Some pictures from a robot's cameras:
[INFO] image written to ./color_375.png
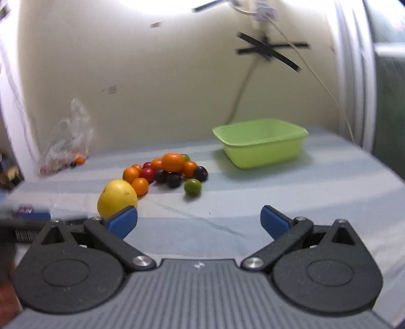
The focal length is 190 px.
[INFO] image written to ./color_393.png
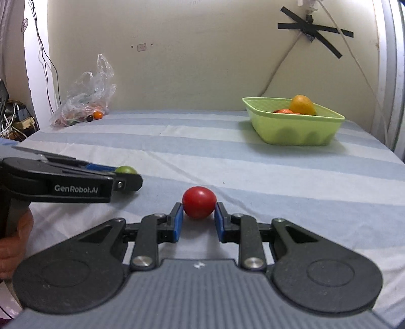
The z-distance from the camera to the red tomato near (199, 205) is 0.139 metres.
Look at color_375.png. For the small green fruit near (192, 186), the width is 0.026 metres.
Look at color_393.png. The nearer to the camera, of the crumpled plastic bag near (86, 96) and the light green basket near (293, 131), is the light green basket.
